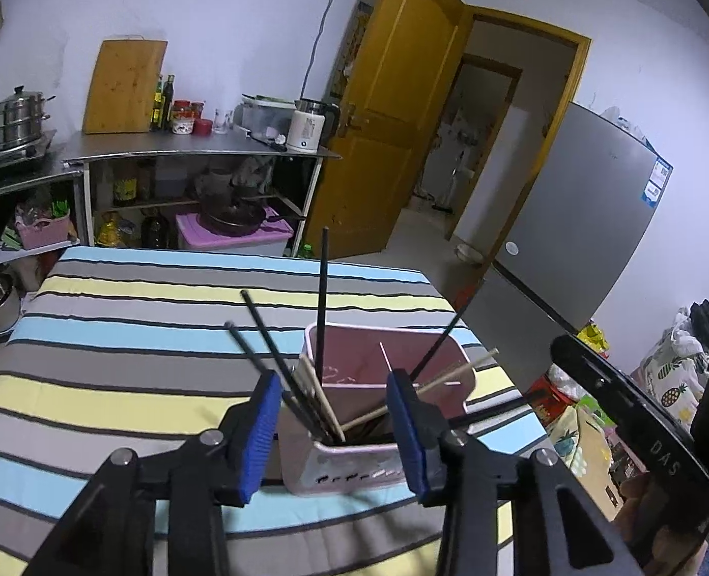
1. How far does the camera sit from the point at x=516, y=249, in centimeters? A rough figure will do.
Approx. 114 cm
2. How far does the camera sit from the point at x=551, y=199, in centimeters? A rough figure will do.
Approx. 98 cm
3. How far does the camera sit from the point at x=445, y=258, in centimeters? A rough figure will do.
Approx. 273 cm
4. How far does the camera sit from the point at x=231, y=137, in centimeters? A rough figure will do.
Approx. 119 cm
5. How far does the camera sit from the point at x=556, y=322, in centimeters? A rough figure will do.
Approx. 105 cm
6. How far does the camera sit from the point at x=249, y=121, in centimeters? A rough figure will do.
Approx. 129 cm
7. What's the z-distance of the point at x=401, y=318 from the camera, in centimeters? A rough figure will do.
Approx. 53 cm
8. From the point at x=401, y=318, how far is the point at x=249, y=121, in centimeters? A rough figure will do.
Approx. 128 cm
